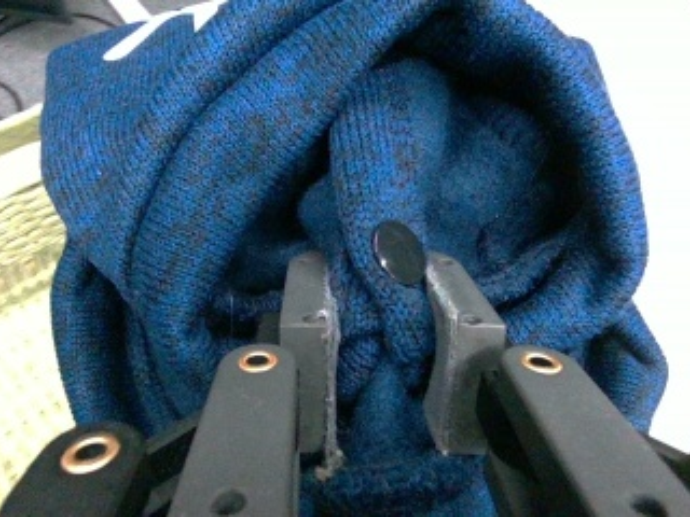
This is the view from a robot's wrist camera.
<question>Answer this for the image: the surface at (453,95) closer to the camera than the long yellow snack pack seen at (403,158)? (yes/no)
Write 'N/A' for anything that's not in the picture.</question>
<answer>N/A</answer>
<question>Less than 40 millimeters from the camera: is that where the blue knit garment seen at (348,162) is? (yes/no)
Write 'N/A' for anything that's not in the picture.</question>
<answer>No.</answer>
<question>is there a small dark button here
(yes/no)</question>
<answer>Yes.</answer>
